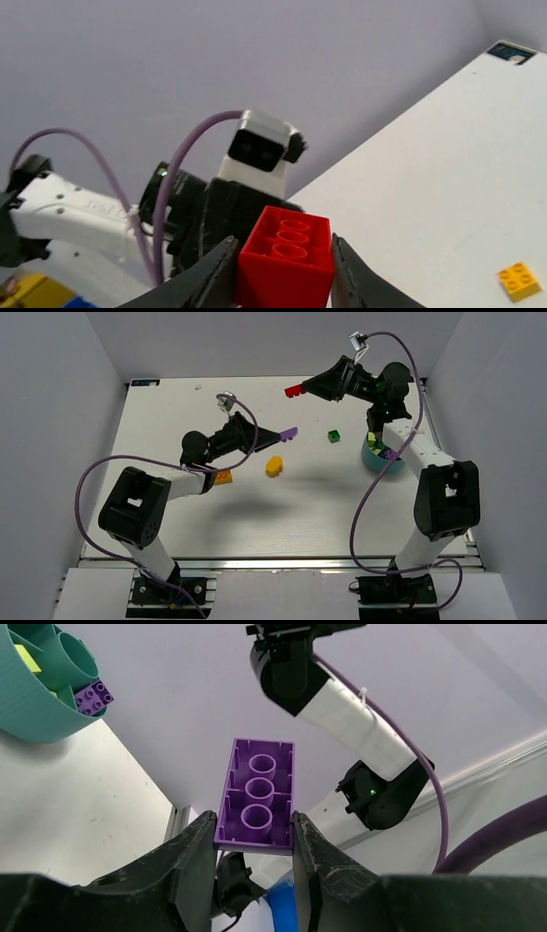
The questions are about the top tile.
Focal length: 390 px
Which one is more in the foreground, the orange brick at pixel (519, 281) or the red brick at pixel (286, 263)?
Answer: The red brick.
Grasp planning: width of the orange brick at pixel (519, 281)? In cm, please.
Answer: Approx. 3.4 cm.
